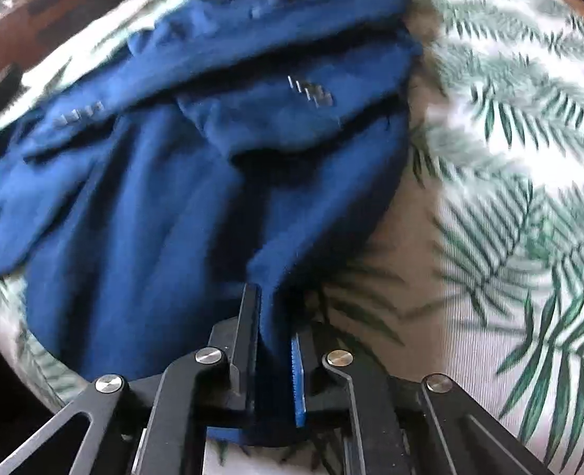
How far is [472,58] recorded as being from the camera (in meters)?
0.26

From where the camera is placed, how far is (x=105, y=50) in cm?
46.5

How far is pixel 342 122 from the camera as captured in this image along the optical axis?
20.1 cm

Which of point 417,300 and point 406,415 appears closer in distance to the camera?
point 406,415

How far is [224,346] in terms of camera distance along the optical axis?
86 mm

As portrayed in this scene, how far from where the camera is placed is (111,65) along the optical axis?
37.8 cm

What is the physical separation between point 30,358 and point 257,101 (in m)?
0.25

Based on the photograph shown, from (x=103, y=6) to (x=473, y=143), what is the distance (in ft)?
6.00

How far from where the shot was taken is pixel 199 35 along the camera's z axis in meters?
0.34

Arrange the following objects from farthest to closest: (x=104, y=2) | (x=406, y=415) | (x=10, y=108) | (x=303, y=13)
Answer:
(x=104, y=2)
(x=10, y=108)
(x=303, y=13)
(x=406, y=415)

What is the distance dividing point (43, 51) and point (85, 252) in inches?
57.97

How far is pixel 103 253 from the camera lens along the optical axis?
0.17 metres

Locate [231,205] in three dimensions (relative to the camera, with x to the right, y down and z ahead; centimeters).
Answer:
(-3.2, -1.7, 17.1)

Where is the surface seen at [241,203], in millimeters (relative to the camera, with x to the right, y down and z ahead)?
(-27, -19, 173)

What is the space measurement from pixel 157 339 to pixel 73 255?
0.279 ft

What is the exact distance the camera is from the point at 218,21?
0.37 metres

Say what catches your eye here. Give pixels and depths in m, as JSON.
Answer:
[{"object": "bedspread", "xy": [542, 204], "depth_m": 0.149}, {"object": "blue jacket", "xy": [195, 188], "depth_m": 0.180}]

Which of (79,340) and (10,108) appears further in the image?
(10,108)
